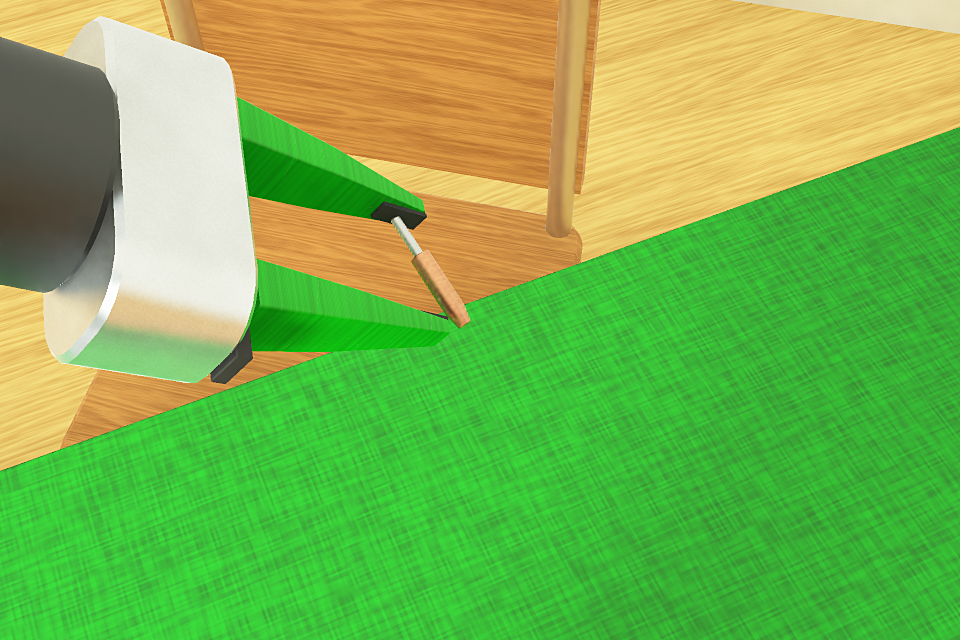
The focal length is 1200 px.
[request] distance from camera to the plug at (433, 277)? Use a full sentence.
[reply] As far as I can tell, the plug at (433, 277) is 0.462 meters from the camera.
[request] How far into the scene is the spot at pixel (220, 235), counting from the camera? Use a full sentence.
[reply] The spot at pixel (220, 235) is at a depth of 0.367 meters.
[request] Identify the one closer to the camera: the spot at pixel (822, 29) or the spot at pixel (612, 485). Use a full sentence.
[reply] In this photo, of the spot at pixel (822, 29) and the spot at pixel (612, 485), the one closer to the camera is the spot at pixel (612, 485).
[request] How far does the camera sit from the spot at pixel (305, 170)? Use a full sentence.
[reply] The spot at pixel (305, 170) sits 0.436 meters from the camera.
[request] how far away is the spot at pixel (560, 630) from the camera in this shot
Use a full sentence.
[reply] The estimated depth of the spot at pixel (560, 630) from the camera is 0.604 meters.
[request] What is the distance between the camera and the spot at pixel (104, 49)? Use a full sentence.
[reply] Along the camera's viewing axis, the spot at pixel (104, 49) is 0.378 meters out.
